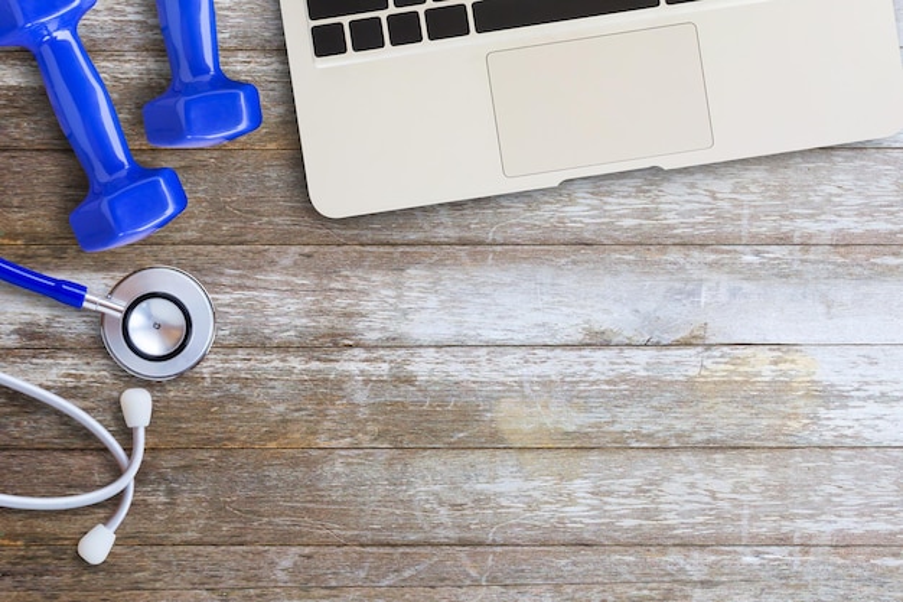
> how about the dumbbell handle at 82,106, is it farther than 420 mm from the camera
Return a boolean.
True
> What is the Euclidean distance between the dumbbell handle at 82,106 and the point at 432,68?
166 mm.
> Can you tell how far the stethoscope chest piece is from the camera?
749 mm.
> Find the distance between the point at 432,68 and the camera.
725 mm.
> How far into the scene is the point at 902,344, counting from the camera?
769 mm.
